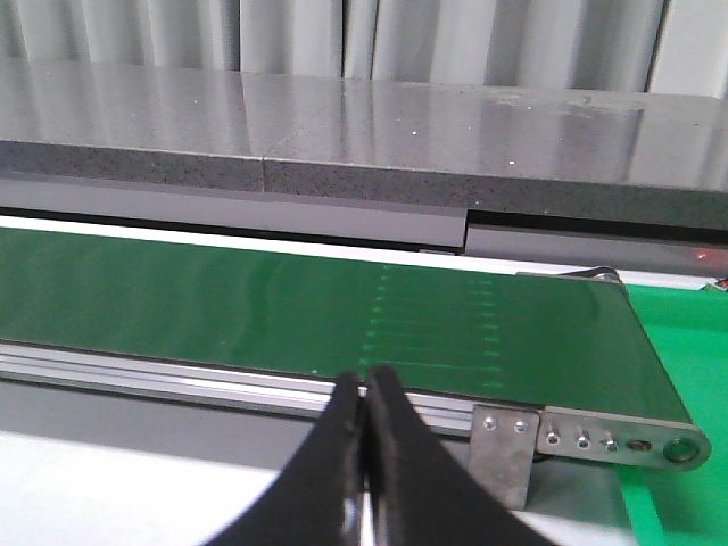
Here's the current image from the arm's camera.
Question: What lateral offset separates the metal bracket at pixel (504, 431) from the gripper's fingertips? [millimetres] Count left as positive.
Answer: -71

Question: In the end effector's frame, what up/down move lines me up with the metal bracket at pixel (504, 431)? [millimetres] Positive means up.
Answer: -117

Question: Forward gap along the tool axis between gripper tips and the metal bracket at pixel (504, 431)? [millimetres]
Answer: 147

